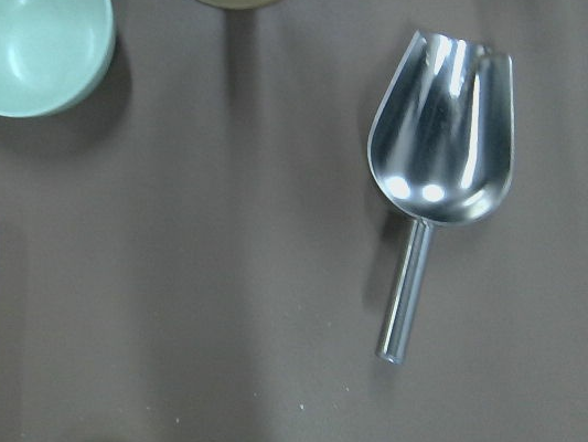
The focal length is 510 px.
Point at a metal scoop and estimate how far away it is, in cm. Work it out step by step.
Location: (441, 135)
Edges: (387, 197), (503, 197)
Span in pixels = 503 - 387 = 116 px
Real span ≈ 7.5 cm
Distance = focal length · real span / span in pixels = 510 · 7.5 / 116 = 33.0 cm
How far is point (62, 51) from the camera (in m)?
0.410
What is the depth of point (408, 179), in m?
0.359
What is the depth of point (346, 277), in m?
0.388
